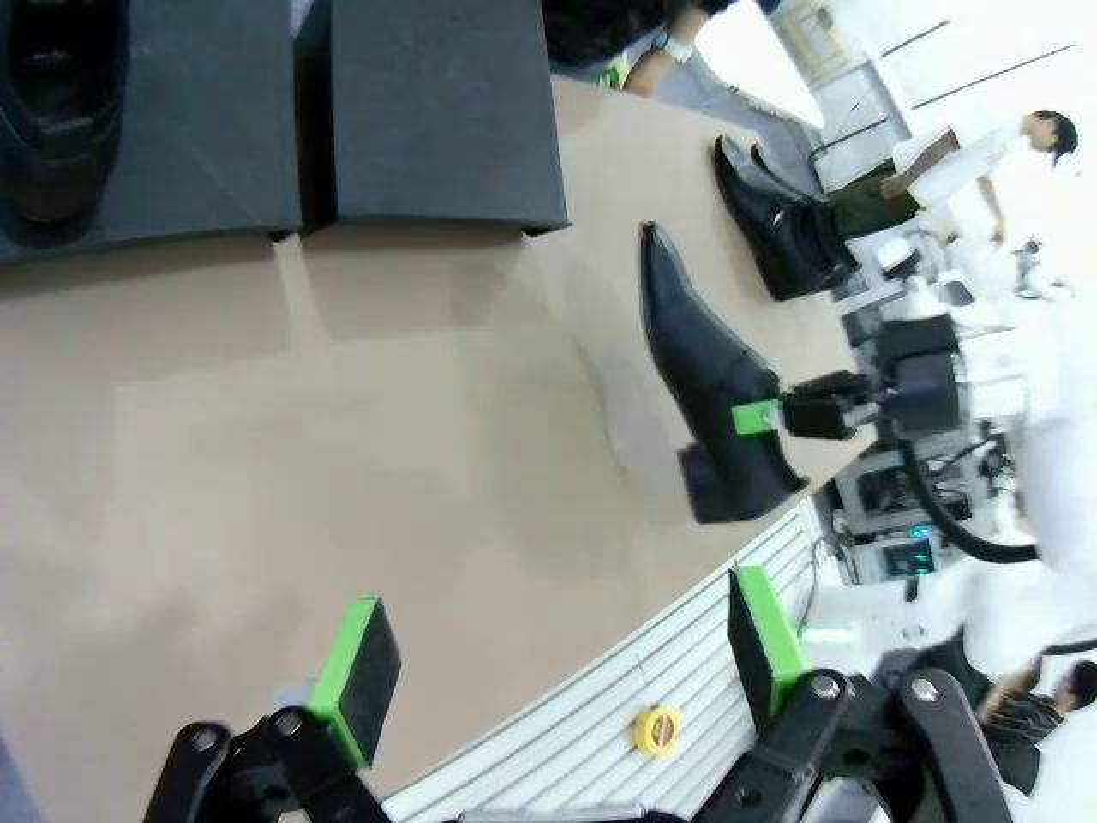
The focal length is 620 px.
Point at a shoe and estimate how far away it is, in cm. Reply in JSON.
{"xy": [737, 475], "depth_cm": 49.2}
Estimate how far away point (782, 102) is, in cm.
125.0
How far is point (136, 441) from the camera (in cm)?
31.6
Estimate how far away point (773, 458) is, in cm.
48.8
